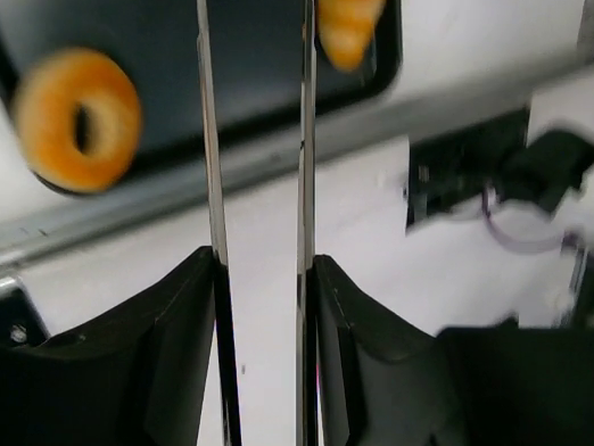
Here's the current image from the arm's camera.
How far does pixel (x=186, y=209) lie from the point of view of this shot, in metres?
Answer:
0.409m
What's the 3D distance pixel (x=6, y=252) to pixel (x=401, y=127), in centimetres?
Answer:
40.5cm
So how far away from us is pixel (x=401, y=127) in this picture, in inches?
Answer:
19.9in
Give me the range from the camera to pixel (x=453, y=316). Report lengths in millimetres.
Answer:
710mm
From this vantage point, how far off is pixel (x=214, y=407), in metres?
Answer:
0.520m
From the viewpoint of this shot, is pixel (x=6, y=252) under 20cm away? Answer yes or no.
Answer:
no
